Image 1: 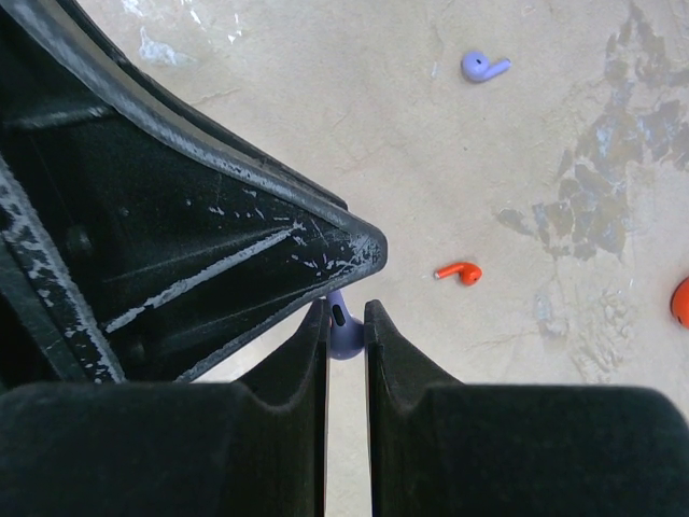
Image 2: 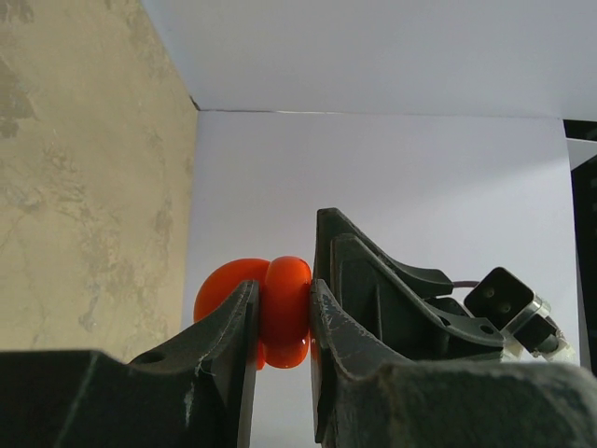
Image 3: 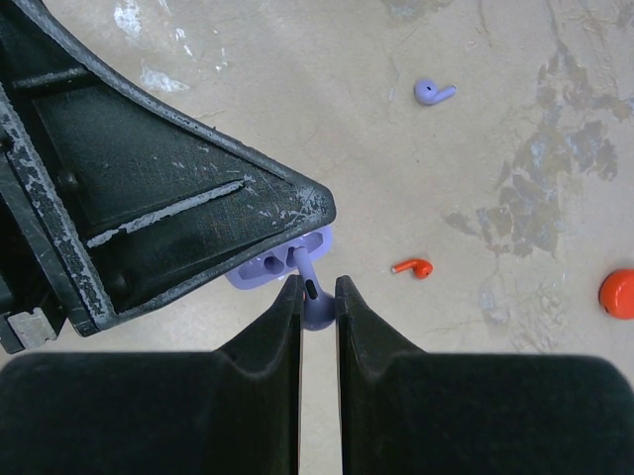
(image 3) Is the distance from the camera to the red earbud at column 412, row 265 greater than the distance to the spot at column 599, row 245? no
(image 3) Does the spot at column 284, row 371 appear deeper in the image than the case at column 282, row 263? no
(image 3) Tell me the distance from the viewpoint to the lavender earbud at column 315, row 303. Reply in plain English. 14.5 cm or so.
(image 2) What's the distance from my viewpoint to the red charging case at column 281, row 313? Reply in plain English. The depth is 13.6 cm.
